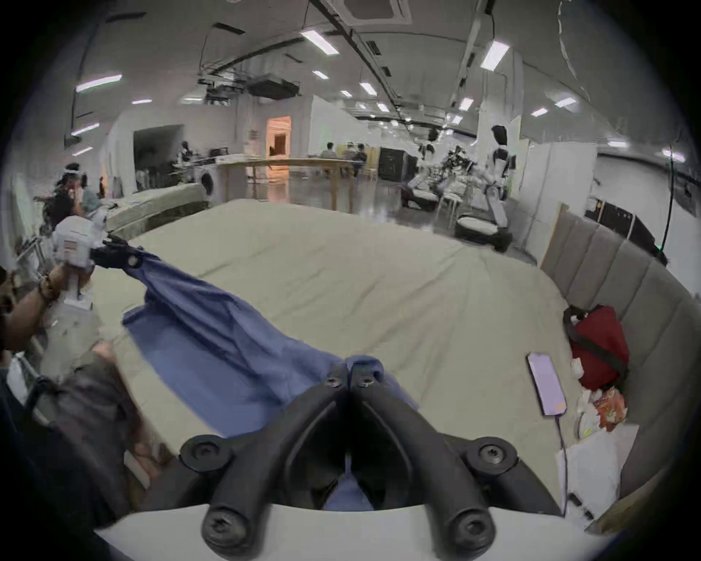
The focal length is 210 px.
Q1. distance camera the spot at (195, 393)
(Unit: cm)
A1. 22.0cm

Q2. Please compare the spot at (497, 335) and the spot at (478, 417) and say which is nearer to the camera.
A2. the spot at (478, 417)

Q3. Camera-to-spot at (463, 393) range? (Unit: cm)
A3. 27.9cm

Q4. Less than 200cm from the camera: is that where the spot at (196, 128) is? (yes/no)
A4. no

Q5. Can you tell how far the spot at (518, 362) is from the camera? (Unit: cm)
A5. 32.4cm

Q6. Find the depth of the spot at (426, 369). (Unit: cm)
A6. 32.2cm

